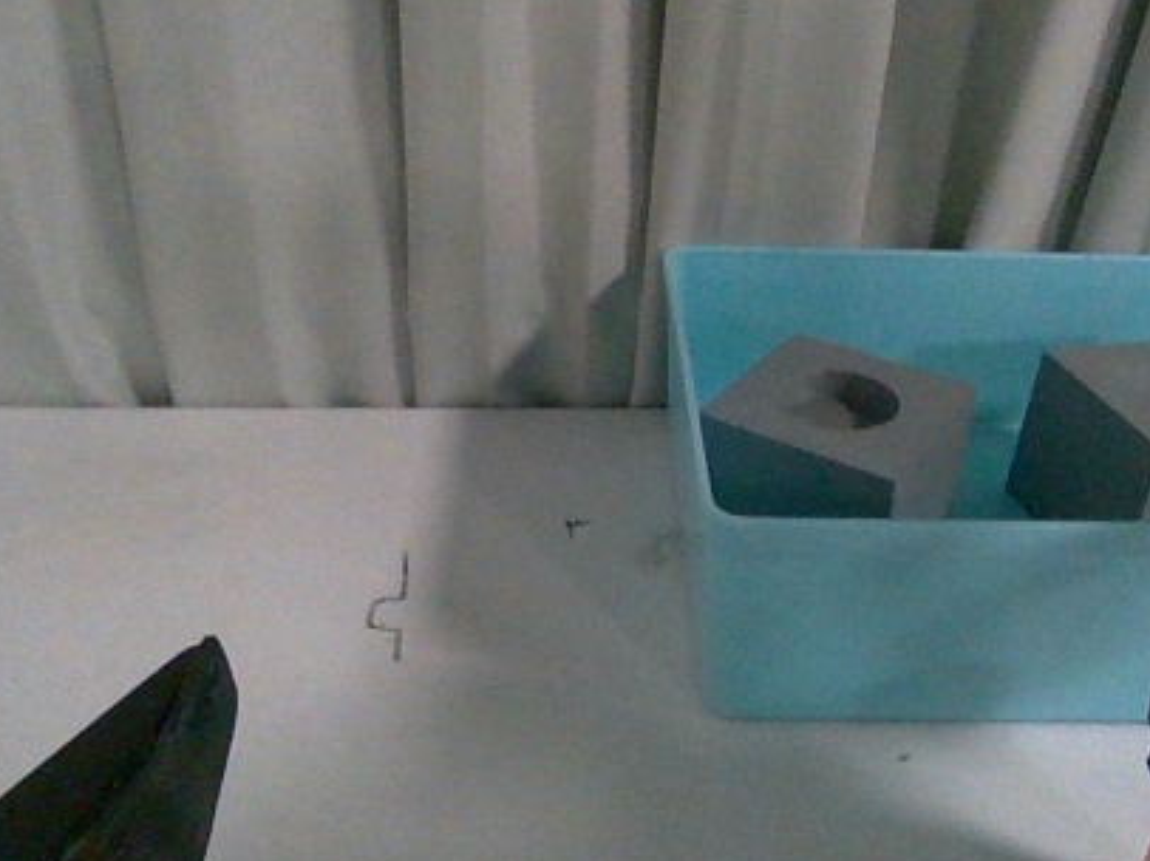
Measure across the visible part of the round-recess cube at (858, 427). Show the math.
True size ≈ 11.0 cm
Edge pixels: (703, 425), (967, 429)
Size in pixels = sqrt((967 - 703)^2 + (429 - 425)^2) = 264 px
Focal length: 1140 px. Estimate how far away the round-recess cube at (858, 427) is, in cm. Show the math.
Depth = focal length * true size / size in pixels = 1140 * 11.0 / 264 = 47.5 cm
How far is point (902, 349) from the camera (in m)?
0.599
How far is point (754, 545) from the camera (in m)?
0.383
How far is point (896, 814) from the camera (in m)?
0.404
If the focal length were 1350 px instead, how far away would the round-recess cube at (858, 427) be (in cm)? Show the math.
Depth = focal length * true size / size in pixels = 1350 * 11.0 / 264 = 56.2 cm
